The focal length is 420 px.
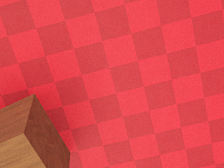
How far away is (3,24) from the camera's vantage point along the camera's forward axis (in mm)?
201

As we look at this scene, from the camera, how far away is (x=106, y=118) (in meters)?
0.224

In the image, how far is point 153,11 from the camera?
20.2 cm

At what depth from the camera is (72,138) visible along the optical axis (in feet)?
0.748

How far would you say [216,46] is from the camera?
0.691 feet

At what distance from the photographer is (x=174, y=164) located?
0.780 ft

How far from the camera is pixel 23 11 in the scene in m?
0.199

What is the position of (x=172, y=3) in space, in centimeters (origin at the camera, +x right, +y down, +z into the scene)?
(2.8, -3.7, 20.1)

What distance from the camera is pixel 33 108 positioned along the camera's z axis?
0.671 ft

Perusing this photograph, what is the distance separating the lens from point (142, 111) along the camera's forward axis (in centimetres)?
22.3
